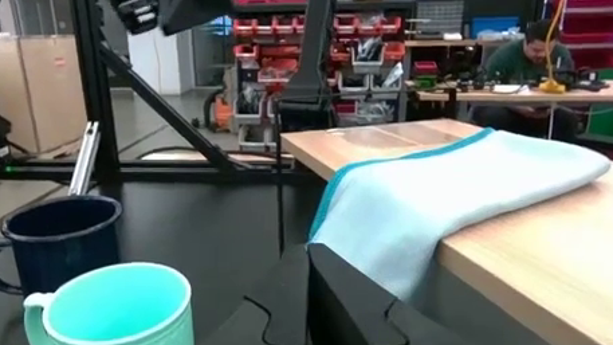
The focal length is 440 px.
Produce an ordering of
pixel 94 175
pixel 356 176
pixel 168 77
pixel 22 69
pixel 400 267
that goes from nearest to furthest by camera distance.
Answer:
pixel 400 267 → pixel 356 176 → pixel 94 175 → pixel 22 69 → pixel 168 77

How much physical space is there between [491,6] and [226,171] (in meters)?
3.52

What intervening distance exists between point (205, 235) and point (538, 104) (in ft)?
5.74

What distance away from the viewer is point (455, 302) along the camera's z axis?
16.29 inches

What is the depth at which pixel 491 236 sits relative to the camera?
21.2 cm

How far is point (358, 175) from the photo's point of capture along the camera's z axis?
26.9 centimetres

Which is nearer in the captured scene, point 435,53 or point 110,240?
point 110,240

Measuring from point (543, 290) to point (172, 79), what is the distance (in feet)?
16.11

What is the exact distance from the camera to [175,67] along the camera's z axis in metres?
4.68

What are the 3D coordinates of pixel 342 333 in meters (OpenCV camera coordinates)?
(0.006, 0.027, 0.073)

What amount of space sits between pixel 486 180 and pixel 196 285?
302 millimetres

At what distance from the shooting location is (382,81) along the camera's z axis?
2.15 m

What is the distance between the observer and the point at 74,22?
66.6cm

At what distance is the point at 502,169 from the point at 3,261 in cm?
51.8

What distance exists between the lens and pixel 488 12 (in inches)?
141.31

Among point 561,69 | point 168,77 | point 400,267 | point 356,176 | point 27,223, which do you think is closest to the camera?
point 400,267

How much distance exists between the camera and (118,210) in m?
0.40

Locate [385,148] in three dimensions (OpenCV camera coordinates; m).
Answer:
(0.065, -0.020, 0.373)

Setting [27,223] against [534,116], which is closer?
[27,223]

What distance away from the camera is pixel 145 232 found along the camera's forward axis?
0.55 meters

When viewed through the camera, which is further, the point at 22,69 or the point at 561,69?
the point at 22,69

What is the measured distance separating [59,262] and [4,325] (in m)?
0.10

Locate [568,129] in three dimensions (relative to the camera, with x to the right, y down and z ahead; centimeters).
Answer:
(133.9, -21.9, 237.7)
